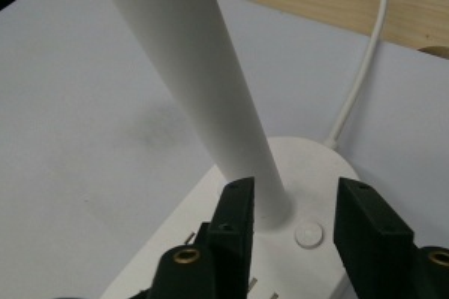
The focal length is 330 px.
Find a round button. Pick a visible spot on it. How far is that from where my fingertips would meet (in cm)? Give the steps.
Where the fingertips would meet: pixel (288, 198), depth ~ 11.2 cm
Round button: pixel (309, 232), depth ~ 15.7 cm
Forward = object depth - fingertip depth = 15.7 - 11.2 = 4.5 cm
Right of the fingertips ~ 1.3 cm
Down from the fingertips ~ 1.9 cm
Distance = sqrt(forward**2 + right**2 + down**2) = sqrt(4.5**2 + 1.3**2 + 1.9**2) = 5.1 cm
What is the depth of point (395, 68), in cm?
23.3
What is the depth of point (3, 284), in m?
0.227
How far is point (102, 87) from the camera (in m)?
0.312
